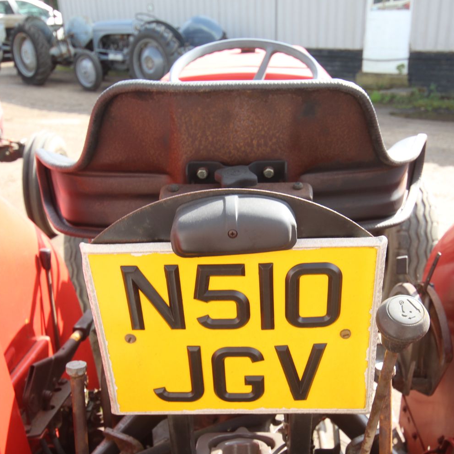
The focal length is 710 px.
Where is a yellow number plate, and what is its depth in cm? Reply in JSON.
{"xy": [237, 327], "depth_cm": 73.2}
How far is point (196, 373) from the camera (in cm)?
76.4
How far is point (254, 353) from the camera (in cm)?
74.9
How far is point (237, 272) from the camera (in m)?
0.69
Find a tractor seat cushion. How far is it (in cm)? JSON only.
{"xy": [227, 135], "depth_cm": 79.3}
